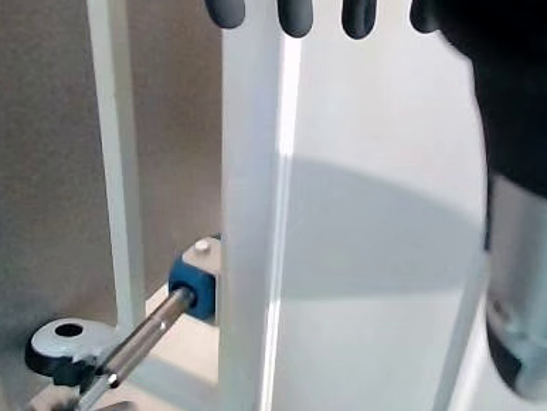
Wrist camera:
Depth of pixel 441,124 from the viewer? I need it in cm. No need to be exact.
I'd estimate 20 cm.

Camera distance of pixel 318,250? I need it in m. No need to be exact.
0.27 m or so.

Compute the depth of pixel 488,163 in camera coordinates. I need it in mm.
67 mm, roughly.

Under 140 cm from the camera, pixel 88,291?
yes

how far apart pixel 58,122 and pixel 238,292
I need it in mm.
Best guess: 506 mm.

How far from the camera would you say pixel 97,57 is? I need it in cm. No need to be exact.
Pixel 97,57 sits about 53 cm away.

